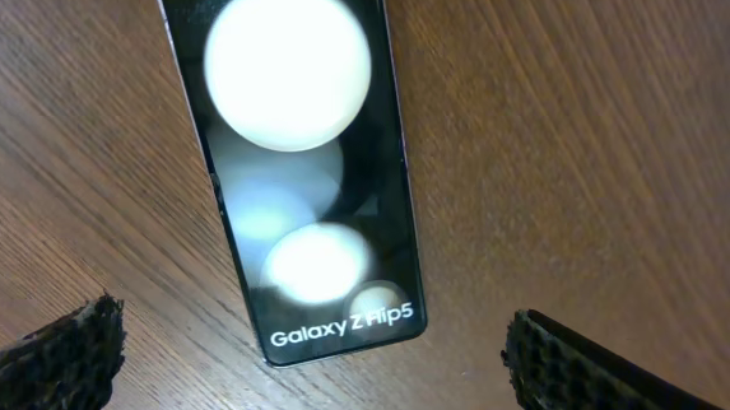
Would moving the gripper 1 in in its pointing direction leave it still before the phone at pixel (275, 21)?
Yes
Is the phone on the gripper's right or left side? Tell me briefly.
left
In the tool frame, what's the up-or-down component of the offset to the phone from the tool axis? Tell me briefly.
Target offset 2.4 in up.
